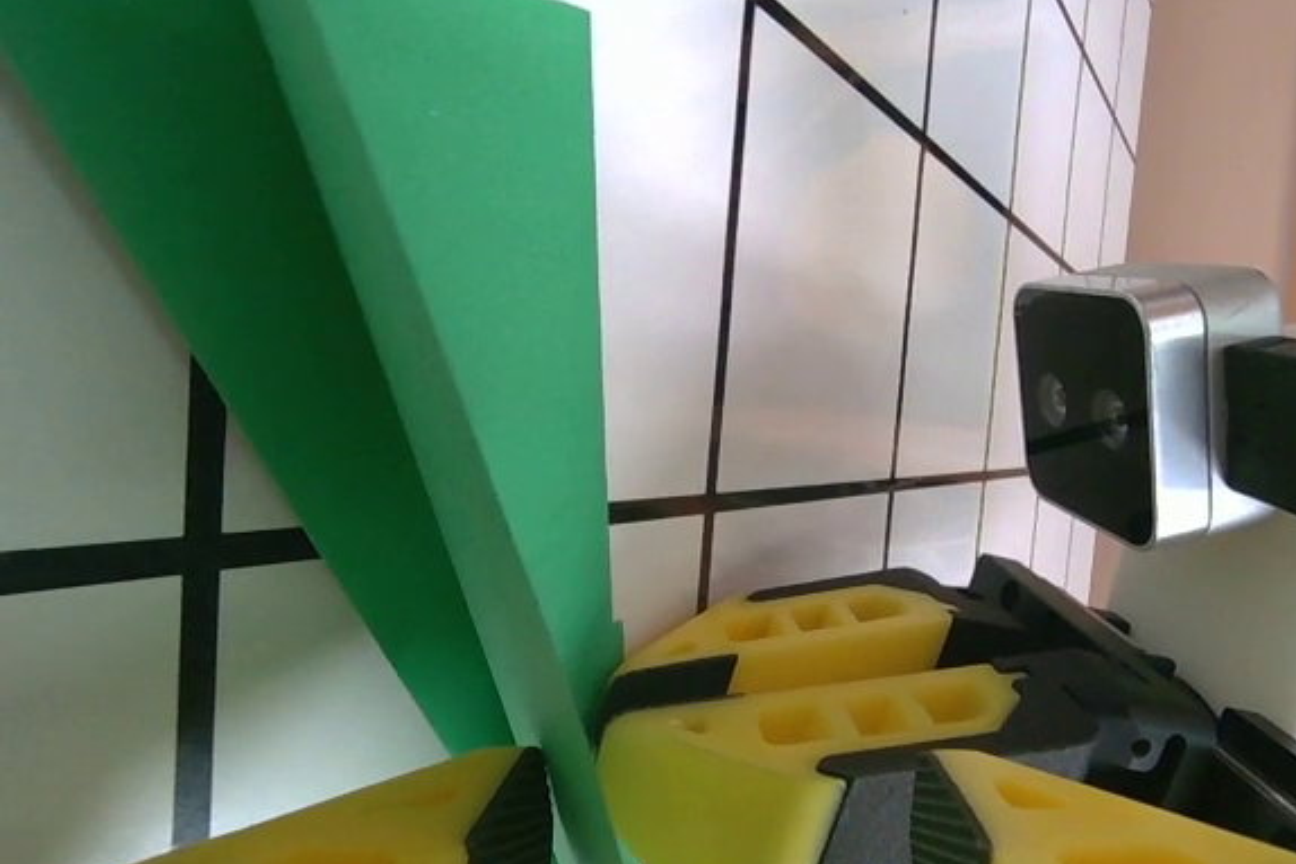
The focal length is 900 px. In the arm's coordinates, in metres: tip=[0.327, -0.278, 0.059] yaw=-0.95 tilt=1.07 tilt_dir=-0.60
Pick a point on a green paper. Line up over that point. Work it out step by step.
Green paper: at (127, 25)
Spot straight below the gripper: (421, 696)
Gap right in the picture ≈ -0.030 m
Gap up in the picture ≈ 0.075 m
Picture right, in the arm's axes = (cos(yaw), sin(yaw)) = (cos(-0.95), sin(-0.95)) = (0.582, -0.813)
Picture up, in the arm's axes = (-sin(yaw), cos(yaw)) = (0.813, 0.582)
Move = gap right × picture right + gap up × picture up = -0.030 × (0.582, -0.813) + 0.075 × (0.813, 0.582) = (0.044, 0.068) m
New position = tip + move = (0.327, -0.278) + (0.044, 0.068) = (0.371, -0.210) m
Distance to move = √(0.044² + 0.068²) = 0.081 m
Lined up before the move (within 0.02 m)? 0.081 ≥ 0.02, so no
